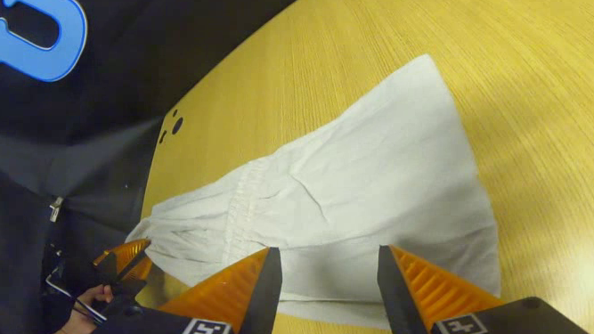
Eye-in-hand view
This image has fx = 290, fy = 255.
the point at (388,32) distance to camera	31 centimetres
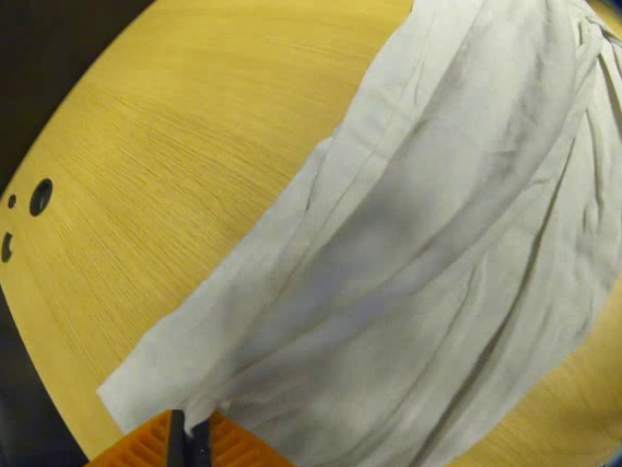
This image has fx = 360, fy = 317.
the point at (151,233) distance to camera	24 centimetres
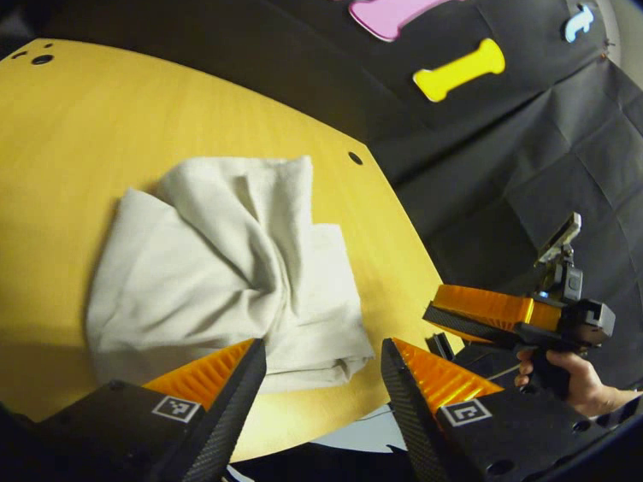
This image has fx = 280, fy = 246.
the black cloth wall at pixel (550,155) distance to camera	80 centimetres
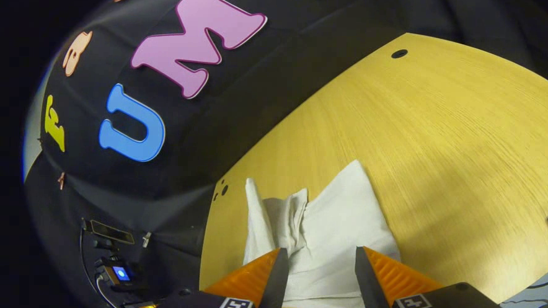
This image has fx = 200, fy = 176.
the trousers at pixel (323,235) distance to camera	27 centimetres
